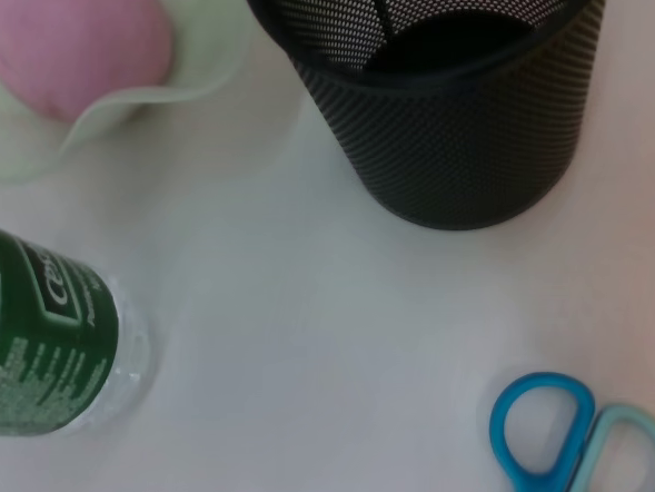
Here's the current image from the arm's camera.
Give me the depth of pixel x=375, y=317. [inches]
8.9 inches

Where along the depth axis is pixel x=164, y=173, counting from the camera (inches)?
10.4 inches

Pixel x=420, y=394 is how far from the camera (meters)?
0.215 meters

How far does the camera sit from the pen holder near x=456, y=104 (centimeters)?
14.2 centimeters

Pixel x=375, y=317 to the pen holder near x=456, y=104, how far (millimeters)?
101 millimeters

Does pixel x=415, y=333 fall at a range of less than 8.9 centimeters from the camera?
nope

